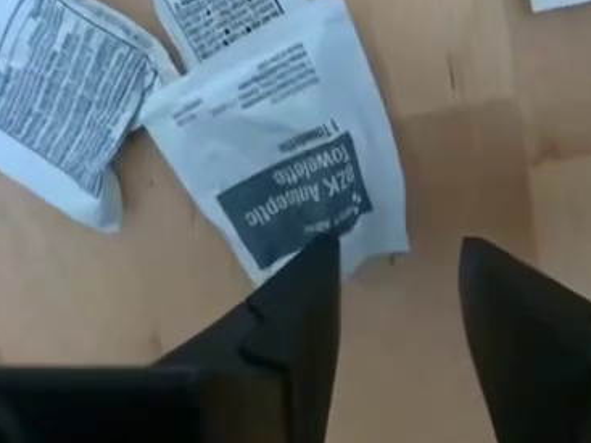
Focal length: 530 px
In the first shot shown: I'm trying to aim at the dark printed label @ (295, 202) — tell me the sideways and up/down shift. 2.4 cm to the left and 1.2 cm up to line up with the dark printed label @ (295, 202).
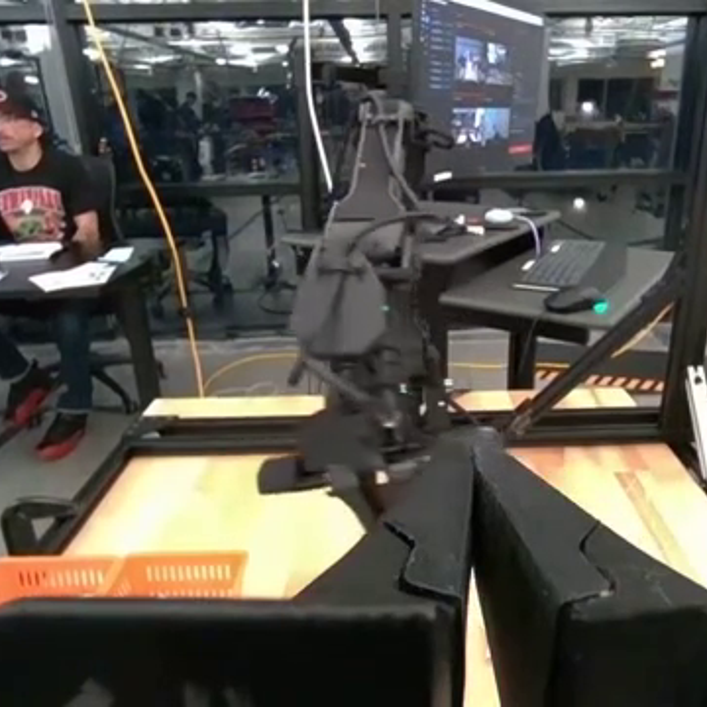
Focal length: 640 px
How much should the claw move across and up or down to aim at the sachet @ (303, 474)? Correction is 9.6 cm to the left and 19.6 cm down.
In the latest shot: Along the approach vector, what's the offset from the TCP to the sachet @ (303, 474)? The sachet @ (303, 474) is 33.8 cm ahead.
